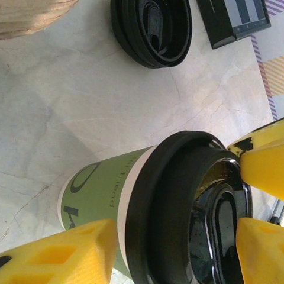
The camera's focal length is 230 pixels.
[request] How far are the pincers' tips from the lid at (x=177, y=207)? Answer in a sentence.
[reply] The Euclidean distance from the gripper fingertips to the lid at (x=177, y=207) is 0.5 inches.
